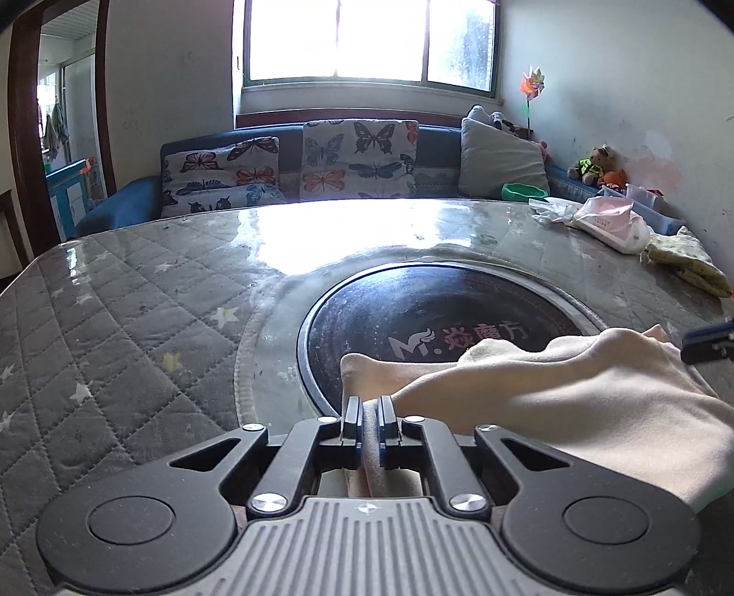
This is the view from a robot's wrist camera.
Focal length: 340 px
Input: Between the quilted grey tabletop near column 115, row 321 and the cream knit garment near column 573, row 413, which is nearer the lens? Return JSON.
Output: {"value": "cream knit garment"}
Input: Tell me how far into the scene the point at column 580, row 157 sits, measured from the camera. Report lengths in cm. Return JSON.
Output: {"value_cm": 172.2}
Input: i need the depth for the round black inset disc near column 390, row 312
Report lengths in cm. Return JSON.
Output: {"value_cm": 27.1}
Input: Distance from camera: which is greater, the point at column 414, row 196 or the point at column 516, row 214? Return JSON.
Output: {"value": "point at column 414, row 196"}
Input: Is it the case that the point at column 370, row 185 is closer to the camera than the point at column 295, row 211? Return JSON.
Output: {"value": false}
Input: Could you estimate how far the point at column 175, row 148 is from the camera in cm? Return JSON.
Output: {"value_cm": 141.5}
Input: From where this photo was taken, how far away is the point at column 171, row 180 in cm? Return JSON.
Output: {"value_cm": 138.5}
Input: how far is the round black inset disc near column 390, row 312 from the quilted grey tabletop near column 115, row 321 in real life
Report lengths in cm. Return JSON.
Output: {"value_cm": 24.5}
